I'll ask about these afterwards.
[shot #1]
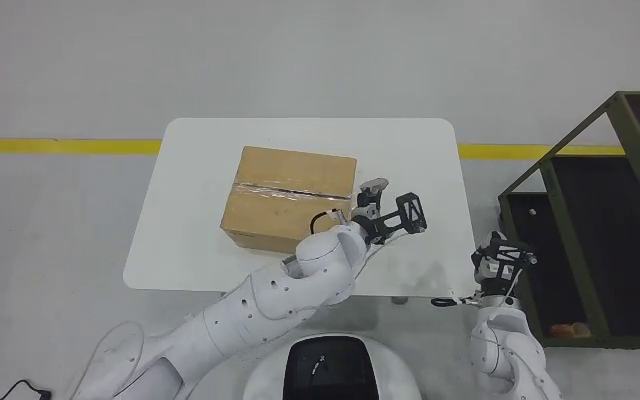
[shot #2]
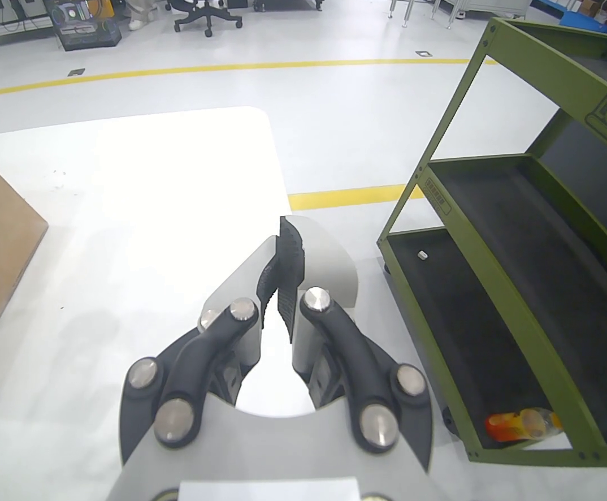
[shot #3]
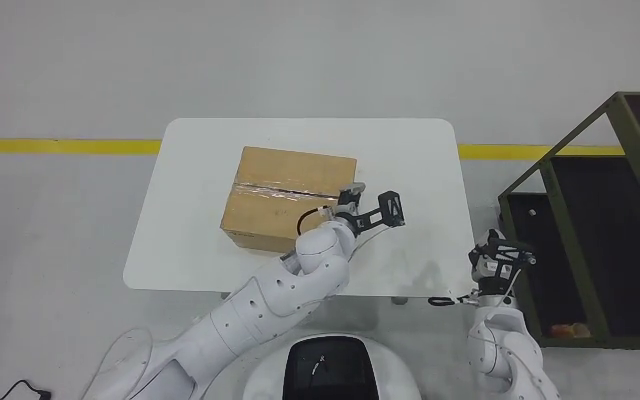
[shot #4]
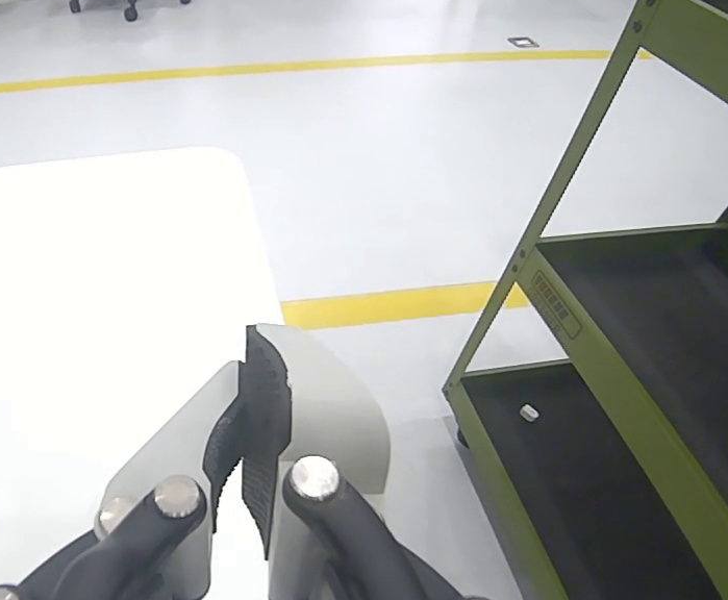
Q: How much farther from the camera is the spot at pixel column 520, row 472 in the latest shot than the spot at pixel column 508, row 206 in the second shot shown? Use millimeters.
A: 195mm
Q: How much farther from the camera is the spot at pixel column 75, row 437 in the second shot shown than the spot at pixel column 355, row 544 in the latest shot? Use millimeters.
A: 153mm
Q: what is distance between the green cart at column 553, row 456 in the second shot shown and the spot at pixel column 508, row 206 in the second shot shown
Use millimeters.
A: 520mm
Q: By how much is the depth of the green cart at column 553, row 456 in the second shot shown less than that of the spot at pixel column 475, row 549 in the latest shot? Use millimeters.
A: 463mm
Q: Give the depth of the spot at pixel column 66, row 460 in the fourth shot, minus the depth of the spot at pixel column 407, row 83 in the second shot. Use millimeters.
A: -1625mm
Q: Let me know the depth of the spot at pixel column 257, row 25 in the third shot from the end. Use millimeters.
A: 2346mm
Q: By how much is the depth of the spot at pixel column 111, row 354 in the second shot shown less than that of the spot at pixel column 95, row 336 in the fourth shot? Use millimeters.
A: 92mm
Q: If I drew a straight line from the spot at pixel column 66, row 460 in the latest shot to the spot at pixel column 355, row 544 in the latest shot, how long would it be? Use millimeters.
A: 297mm
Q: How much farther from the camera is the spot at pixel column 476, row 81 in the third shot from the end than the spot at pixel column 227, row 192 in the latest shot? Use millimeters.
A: 1507mm
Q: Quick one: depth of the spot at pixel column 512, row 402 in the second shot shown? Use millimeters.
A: 721mm
